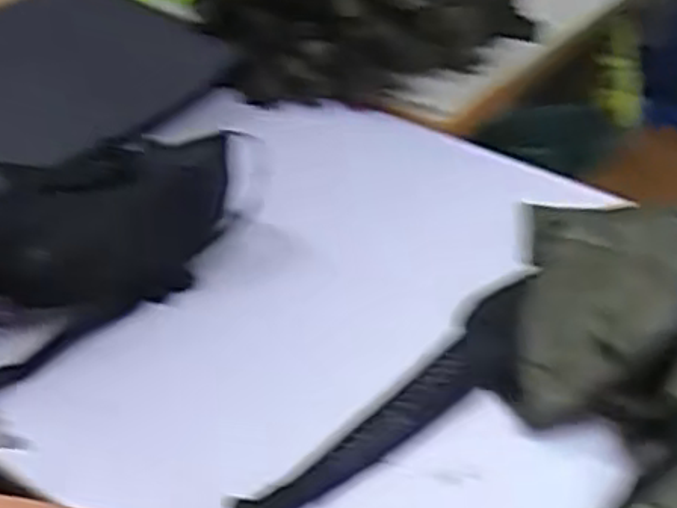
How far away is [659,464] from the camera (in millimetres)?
614

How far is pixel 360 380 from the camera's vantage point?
78.9 centimetres

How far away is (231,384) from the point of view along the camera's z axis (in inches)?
30.65

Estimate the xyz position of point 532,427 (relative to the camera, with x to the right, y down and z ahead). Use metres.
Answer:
(0.142, 0.126, 0.692)

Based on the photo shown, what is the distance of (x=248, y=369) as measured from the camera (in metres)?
0.79

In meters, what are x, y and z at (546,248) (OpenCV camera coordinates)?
(0.183, -0.005, 0.833)

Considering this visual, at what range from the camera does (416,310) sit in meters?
0.82

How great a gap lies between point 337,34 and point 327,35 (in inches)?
0.51

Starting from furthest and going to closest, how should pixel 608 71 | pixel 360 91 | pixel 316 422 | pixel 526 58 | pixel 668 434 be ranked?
pixel 608 71 > pixel 526 58 > pixel 360 91 > pixel 316 422 > pixel 668 434

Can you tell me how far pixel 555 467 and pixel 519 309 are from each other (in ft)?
0.51

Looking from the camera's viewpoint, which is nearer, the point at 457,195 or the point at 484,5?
the point at 457,195

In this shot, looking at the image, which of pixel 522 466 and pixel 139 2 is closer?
pixel 522 466

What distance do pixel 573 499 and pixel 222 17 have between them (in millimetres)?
656

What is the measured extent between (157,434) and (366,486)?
0.20 metres

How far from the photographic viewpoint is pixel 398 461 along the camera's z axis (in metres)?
0.66

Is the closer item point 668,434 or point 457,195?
point 668,434

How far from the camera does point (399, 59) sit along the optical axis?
1.05 metres

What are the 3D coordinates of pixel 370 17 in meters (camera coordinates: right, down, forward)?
(0.034, -0.251, 1.004)

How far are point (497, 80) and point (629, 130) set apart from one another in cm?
65.7

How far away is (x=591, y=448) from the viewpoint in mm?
674

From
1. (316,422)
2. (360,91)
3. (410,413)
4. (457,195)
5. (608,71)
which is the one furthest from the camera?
(608,71)

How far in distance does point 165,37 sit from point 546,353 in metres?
0.63

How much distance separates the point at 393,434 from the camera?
2.264 feet
